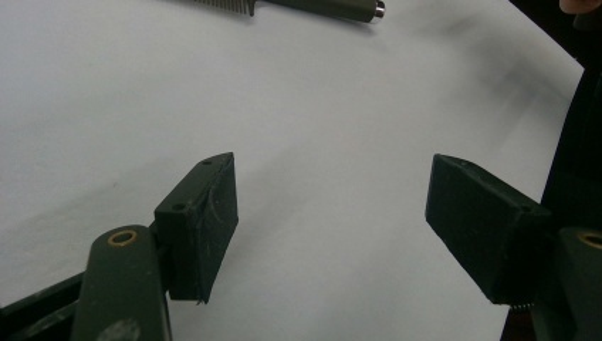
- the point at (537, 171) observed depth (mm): 268
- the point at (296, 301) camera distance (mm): 138
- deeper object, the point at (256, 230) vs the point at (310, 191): point at (310, 191)
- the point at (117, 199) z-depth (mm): 128
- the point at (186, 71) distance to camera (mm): 173
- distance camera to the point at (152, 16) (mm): 182
